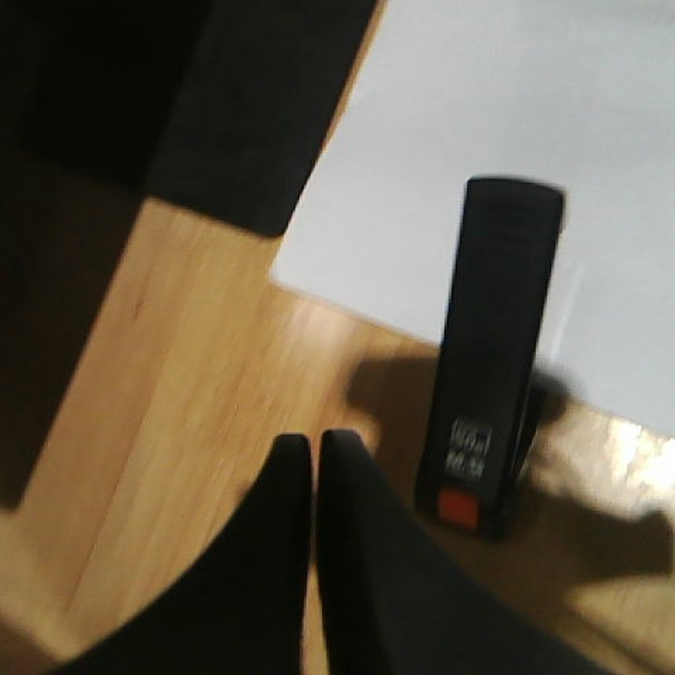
true width of the stapler = 3.2 centimeters
the paper/the stapler closer to camera = the stapler
length estimate for the stapler = 12.7 centimeters
